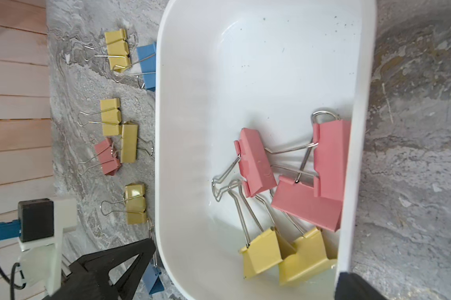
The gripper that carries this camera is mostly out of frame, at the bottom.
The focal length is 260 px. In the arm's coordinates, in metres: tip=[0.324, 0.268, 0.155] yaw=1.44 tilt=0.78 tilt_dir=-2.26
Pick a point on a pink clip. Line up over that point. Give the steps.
Pink clip: at (294, 199)
Where the gripper would land: (330, 201)
Gap right in the picture ~ -0.027 m
Gap up in the picture ~ -0.004 m
Picture right, in the arm's axes = (cos(yaw), sin(yaw)) = (cos(1.44), sin(1.44)) = (0.130, 0.991)
Picture up, in the arm's axes = (-sin(yaw), cos(yaw)) = (-0.991, 0.130)
Move = gap right * picture right + gap up * picture up = -0.027 * (0.130, 0.991) + (-0.004) * (-0.991, 0.130) = (0.000, -0.027) m
Target = tip + move = (0.324, 0.268) + (0.000, -0.027) = (0.324, 0.241) m
Distance to move = sqrt(0.000**2 + (-0.027)**2) = 0.027 m
Lined up before the move (within 0.02 m)? 0.027 >= 0.02, so no
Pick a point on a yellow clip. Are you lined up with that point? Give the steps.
Yellow clip: at (129, 134)
Where the gripper would land: (330, 201)
Gap right in the picture ~ -0.259 m
Gap up in the picture ~ 0.032 m
Picture right, in the arm's axes = (cos(yaw), sin(yaw)) = (cos(1.44), sin(1.44)) = (0.130, 0.991)
Picture up, in the arm's axes = (-sin(yaw), cos(yaw)) = (-0.991, 0.130)
Move = gap right * picture right + gap up * picture up = -0.259 * (0.130, 0.991) + 0.032 * (-0.991, 0.130) = (-0.065, -0.253) m
Target = tip + move = (0.324, 0.268) + (-0.065, -0.253) = (0.259, 0.015) m
Distance to move = sqrt((-0.065)**2 + (-0.253)**2) = 0.261 m
Lined up (within 0.02 m)? 0.261 >= 0.02, so no
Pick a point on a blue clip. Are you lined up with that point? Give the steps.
Blue clip: at (145, 52)
Where the gripper would land: (330, 201)
Gap right in the picture ~ -0.216 m
Gap up in the picture ~ 0.126 m
Picture right, in the arm's axes = (cos(yaw), sin(yaw)) = (cos(1.44), sin(1.44)) = (0.130, 0.991)
Picture up, in the arm's axes = (-sin(yaw), cos(yaw)) = (-0.991, 0.130)
Move = gap right * picture right + gap up * picture up = -0.216 * (0.130, 0.991) + 0.126 * (-0.991, 0.130) = (-0.153, -0.198) m
Target = tip + move = (0.324, 0.268) + (-0.153, -0.198) = (0.171, 0.070) m
Distance to move = sqrt((-0.153)**2 + (-0.198)**2) = 0.250 m
Lined up (within 0.02 m)? 0.250 >= 0.02, so no
